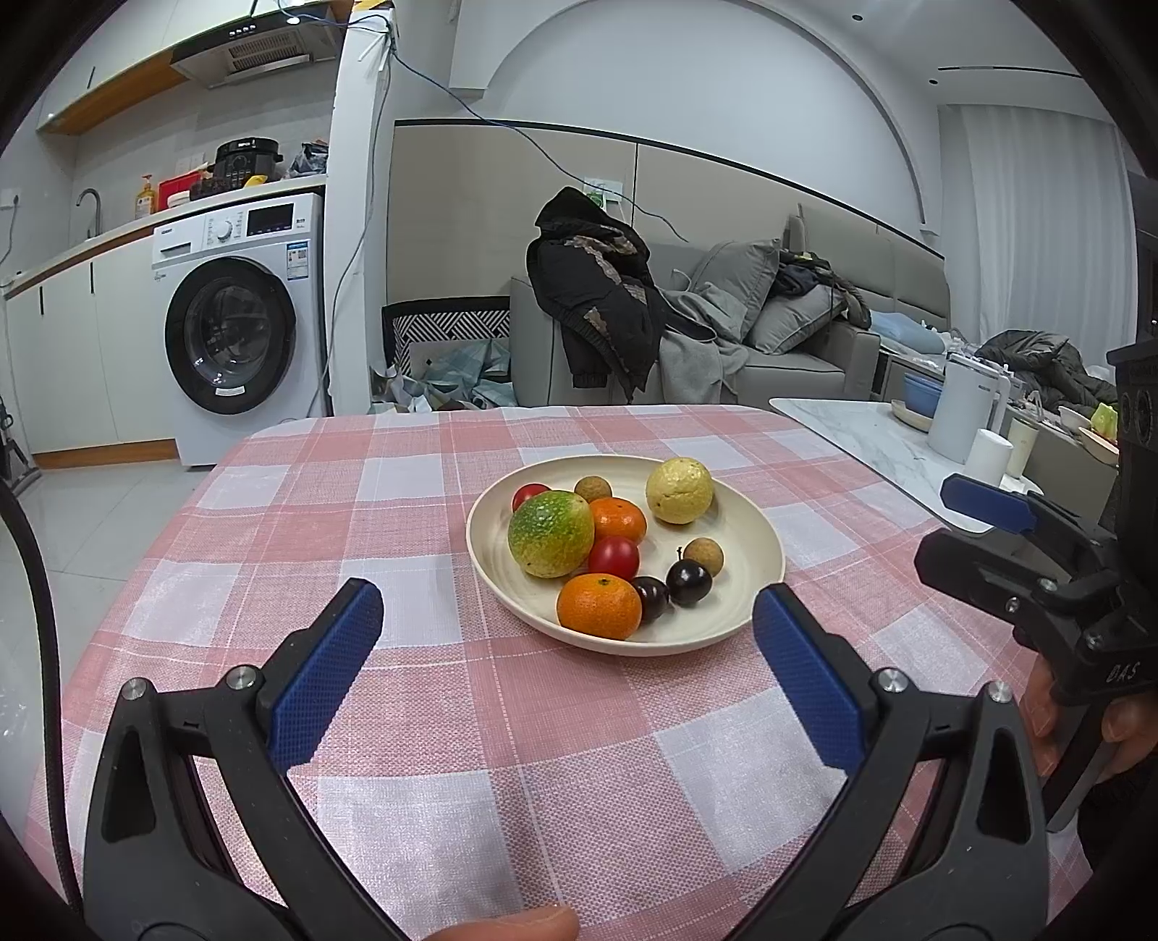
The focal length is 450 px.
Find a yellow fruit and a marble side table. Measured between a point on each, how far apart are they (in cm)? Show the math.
Yellow fruit: pixel (679, 491), depth ≈ 29.0 cm
Marble side table: pixel (869, 442), depth ≈ 75.3 cm
Offset across the image ≈ 54.2 cm
Depth offset = 75.3 - 29.0 = 46.3 cm
Total distance = √(offset across the image² + depth offset²) = √(54.2² + 46.3²) = 71.3 cm
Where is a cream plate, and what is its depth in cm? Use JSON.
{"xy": [753, 533], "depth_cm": 28.4}
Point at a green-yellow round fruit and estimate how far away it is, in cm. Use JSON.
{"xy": [551, 534], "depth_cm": 23.0}
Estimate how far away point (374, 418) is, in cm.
47.0
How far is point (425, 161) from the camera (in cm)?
142.3
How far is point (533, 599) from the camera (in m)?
0.237
